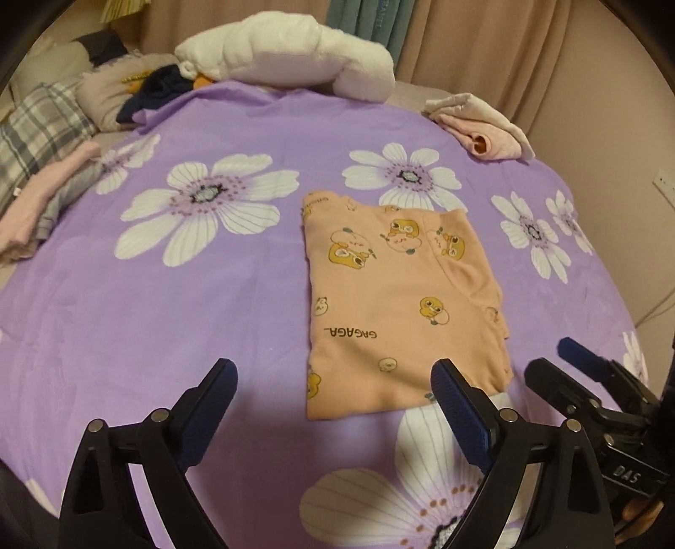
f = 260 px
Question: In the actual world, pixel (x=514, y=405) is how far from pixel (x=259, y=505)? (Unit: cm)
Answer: 24.2cm

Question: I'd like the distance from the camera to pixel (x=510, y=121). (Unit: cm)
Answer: 109.5cm

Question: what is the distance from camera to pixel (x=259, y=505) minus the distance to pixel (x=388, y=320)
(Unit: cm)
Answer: -7.2cm

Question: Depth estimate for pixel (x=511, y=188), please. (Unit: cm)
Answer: 54.6cm

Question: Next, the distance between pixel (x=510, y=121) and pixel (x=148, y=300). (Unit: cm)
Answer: 187.2cm

